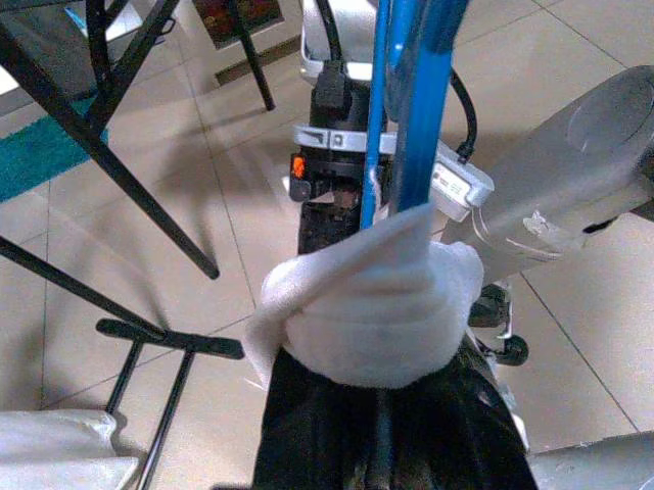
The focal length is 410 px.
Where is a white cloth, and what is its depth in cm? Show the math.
Position in the image: (369, 310)
Edge pixels: (336, 244), (397, 387)
Span in pixels = sqrt((397 - 336)^2 + (387 - 244)^2) = 155 px
Physical span ≈ 2.3 cm
Distance = focal length * physical span / span in pixels = 410 * 2.3 / 155 = 6.1 cm
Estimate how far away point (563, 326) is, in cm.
82.9
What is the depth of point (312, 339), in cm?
6.1
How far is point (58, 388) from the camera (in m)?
0.958
